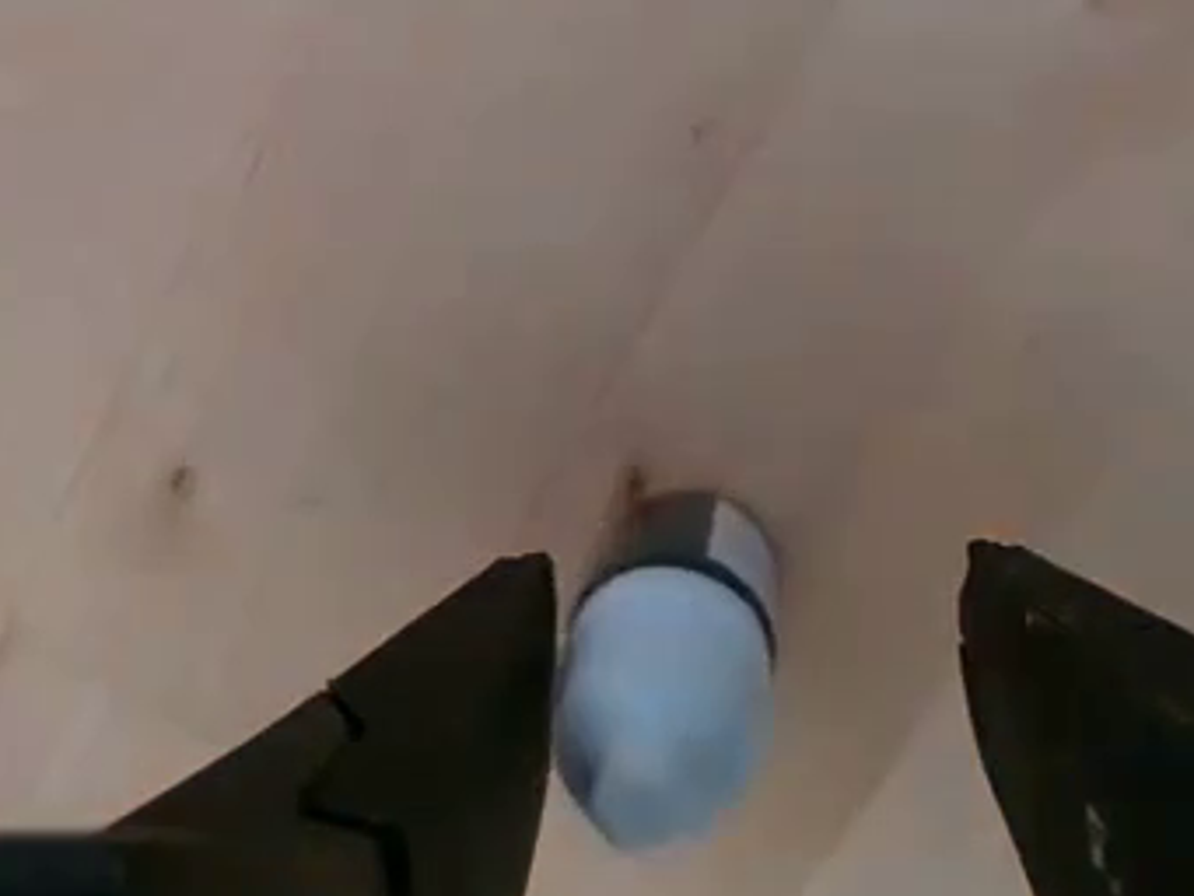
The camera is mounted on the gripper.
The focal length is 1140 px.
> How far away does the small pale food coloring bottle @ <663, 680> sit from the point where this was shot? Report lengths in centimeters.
It's 8.7 centimeters away.
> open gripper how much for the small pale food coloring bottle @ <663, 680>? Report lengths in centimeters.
About 1.7 centimeters across.
